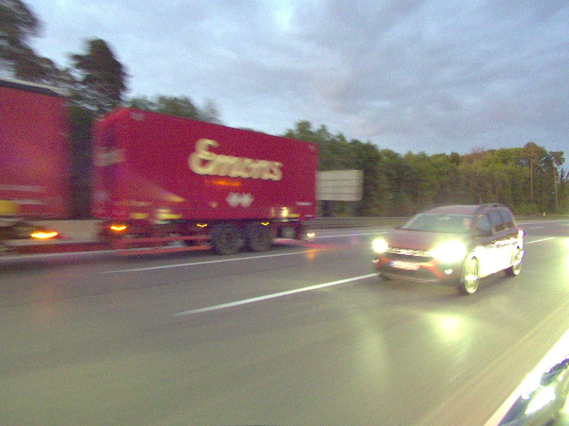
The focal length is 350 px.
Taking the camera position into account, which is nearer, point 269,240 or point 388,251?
point 388,251

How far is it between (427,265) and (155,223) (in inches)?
280

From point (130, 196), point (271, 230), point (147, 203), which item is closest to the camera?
point (147, 203)

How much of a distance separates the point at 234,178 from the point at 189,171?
1.58 metres

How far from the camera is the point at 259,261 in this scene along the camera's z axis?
967 centimetres

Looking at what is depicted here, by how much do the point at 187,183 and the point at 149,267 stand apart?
2.72 metres

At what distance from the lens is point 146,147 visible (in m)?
9.03

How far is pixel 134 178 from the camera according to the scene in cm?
960

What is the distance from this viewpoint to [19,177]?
281 inches

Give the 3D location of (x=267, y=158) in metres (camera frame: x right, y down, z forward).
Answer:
(-0.60, -1.79, 11.96)

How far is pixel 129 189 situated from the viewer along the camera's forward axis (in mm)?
9857

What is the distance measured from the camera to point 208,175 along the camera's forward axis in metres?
10.4

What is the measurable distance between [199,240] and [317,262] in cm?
473

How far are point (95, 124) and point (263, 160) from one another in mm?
5343

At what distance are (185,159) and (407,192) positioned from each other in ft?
244

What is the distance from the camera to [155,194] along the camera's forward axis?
9.25m

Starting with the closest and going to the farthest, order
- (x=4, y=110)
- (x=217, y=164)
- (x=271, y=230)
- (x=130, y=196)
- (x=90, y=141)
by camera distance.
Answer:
(x=4, y=110) → (x=90, y=141) → (x=130, y=196) → (x=217, y=164) → (x=271, y=230)

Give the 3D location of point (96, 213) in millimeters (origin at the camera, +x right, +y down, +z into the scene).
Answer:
(-4571, 17, 8254)

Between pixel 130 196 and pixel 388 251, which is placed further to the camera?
pixel 130 196

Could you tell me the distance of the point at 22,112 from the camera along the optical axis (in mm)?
7140

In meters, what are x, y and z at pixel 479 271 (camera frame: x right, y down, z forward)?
(3.53, 1.02, 6.71)

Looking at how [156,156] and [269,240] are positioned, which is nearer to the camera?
[156,156]

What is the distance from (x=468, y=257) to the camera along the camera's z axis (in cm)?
651
